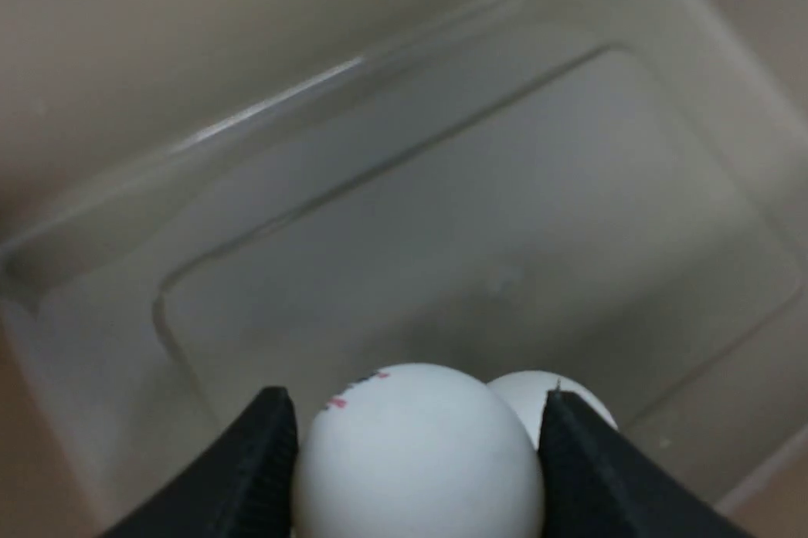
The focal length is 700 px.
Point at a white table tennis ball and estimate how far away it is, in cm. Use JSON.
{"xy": [419, 467], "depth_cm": 9.8}
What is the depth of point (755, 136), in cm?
23.8
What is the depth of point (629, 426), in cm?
19.6
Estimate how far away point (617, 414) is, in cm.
19.7
